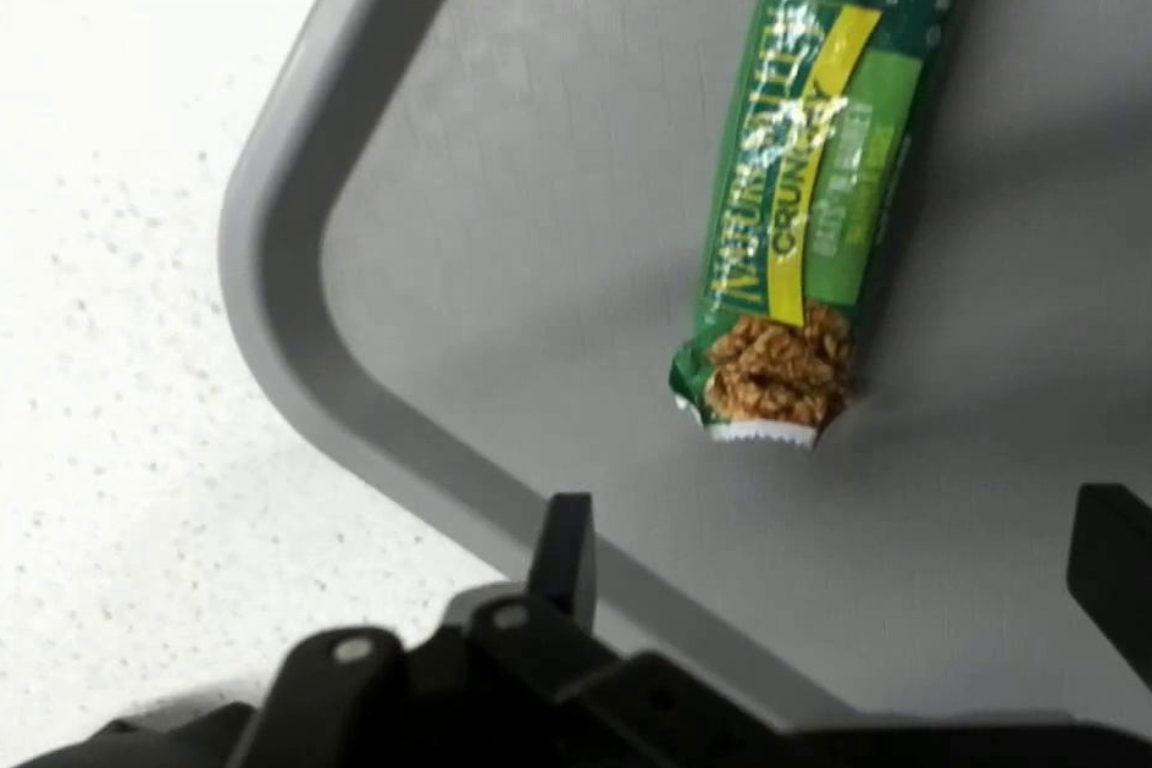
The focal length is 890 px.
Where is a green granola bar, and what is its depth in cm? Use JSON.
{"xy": [838, 53], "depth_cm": 18.3}
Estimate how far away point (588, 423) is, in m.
0.250
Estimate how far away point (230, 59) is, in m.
0.225
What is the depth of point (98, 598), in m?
0.300
